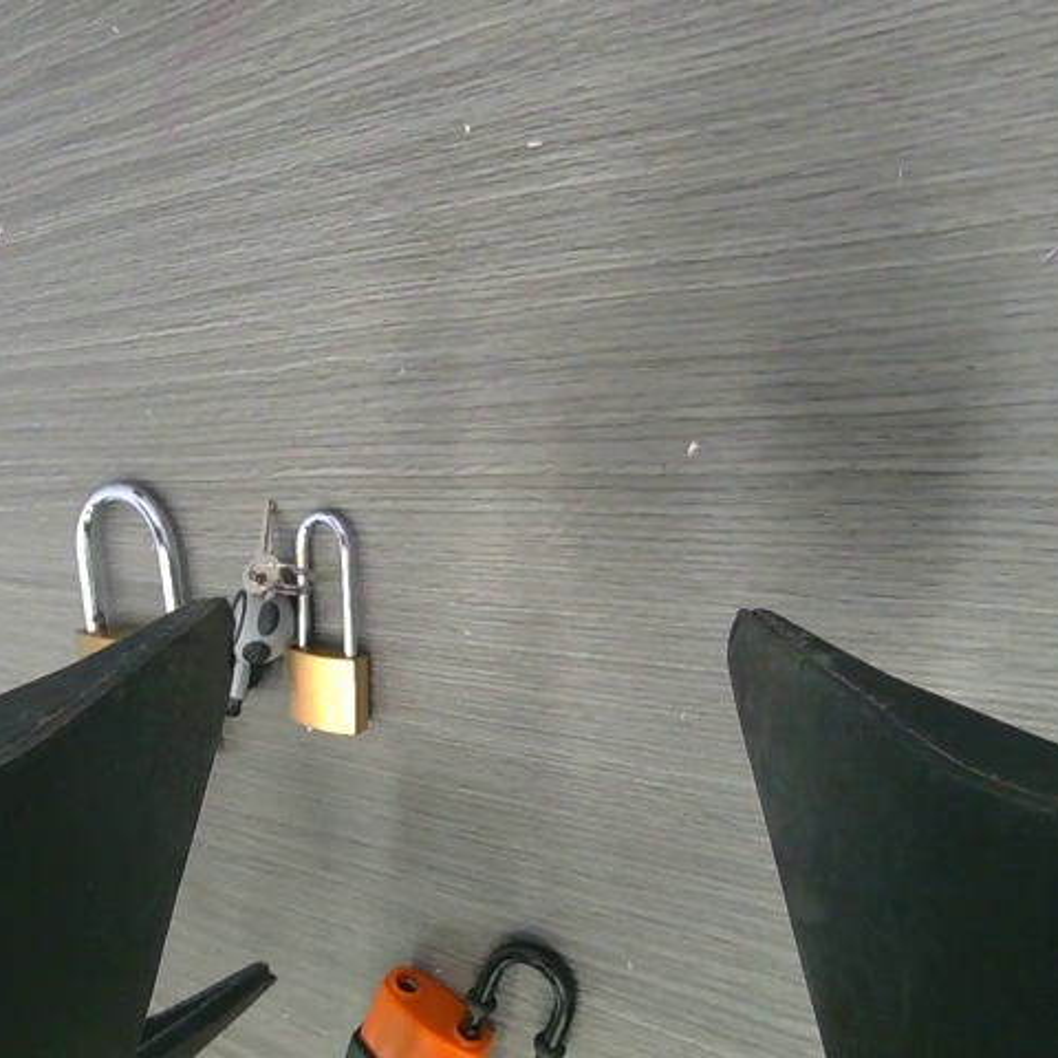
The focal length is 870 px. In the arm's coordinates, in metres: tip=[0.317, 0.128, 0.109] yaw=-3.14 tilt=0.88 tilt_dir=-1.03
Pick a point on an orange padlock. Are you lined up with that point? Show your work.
Orange padlock: at (417, 1019)
Going straight down, the gripper lands at: (669, 552)
Gap right in the image ≈ -0.076 m
Gap up in the image ≈ -0.163 m
Image right, in the arm's axes = (cos(yaw), sin(yaw)) = (cos(-3.14), sin(-3.14)) = (-1.000, -0.002)
Image up, in the arm's axes = (-sin(yaw), cos(yaw)) = (0.002, -1.000)
Move = gap right × image right + gap up × image up = -0.076 × (-1.000, -0.002) + (-0.163) × (0.002, -1.000) = (0.076, 0.163) m
Goal = tip + move = (0.317, 0.128) + (0.076, 0.163) = (0.393, 0.291) m
Length of the move = √(0.076² + 0.163²) = 0.180 m
Lined up (within 0.02 m)? 0.180 ≥ 0.02, so no
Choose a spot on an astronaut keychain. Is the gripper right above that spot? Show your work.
Astronaut keychain: at (261, 605)
Going straight down, the gripper lands at: (669, 552)
Gap right in the image ≈ -0.132 m
Gap up in the image ≈ -0.028 m
Image right, in the arm's axes = (cos(yaw), sin(yaw)) = (cos(-3.14), sin(-3.14)) = (-1.000, -0.002)
Image up, in the arm's axes = (-sin(yaw), cos(yaw)) = (0.002, -1.000)
Move = gap right × image right + gap up × image up = -0.132 × (-1.000, -0.002) + (-0.028) × (0.002, -1.000) = (0.132, 0.028) m
Goal = tip + move = (0.317, 0.128) + (0.132, 0.028) = (0.449, 0.156) m
Length of the move = √(0.132² + 0.028²) = 0.135 m
Lined up (within 0.02 m)? 0.135 ≥ 0.02, so no
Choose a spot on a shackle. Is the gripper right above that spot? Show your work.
Shackle: at (316, 519)
Going straight down, the gripper lands at: (669, 552)
Gap right in the image ≈ -0.119 m
Gap up in the image ≈ 0.000 m
Image right, in the arm's axes = (cos(yaw), sin(yaw)) = (cos(-3.14), sin(-3.14)) = (-1.000, -0.002)
Image up, in the arm's axes = (-sin(yaw), cos(yaw)) = (0.002, -1.000)
Move = gap right × image right + gap up × image up = -0.119 × (-1.000, -0.002) + 0.000 × (0.002, -1.000) = (0.119, 0.000) m
Goal = tip + move = (0.317, 0.128) + (0.119, 0.000) = (0.436, 0.128) m
Length of the move = √(0.119² + 0.000²) = 0.119 m
Lined up (within 0.02 m)? 0.119 ≥ 0.02, so no
